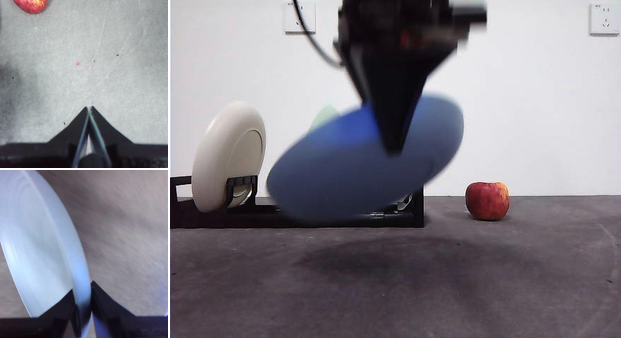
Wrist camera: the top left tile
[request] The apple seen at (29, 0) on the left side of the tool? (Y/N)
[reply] Y
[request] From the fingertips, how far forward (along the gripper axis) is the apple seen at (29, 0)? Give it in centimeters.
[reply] 27.5 centimeters
